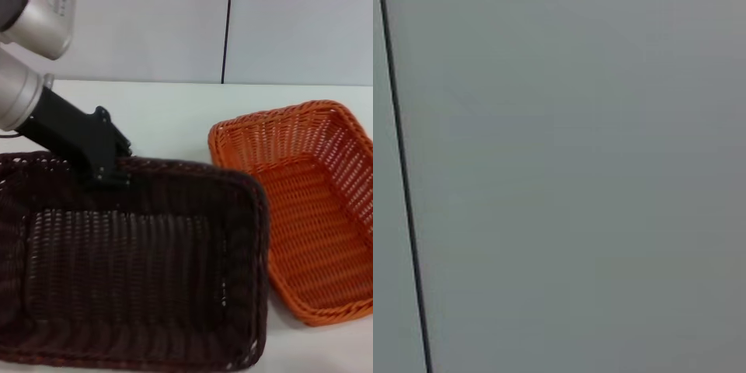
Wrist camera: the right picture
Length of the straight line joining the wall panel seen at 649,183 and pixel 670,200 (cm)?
Just about 1.6cm.

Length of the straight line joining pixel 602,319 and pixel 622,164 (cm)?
Just about 9.7cm.

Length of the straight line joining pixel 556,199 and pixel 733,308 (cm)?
Just about 11.7cm.

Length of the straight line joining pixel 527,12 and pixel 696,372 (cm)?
Just about 24.4cm.

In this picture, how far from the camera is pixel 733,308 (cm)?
The camera is 56.1cm from pixel 733,308.

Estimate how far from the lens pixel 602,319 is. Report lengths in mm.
Its depth is about 545mm.

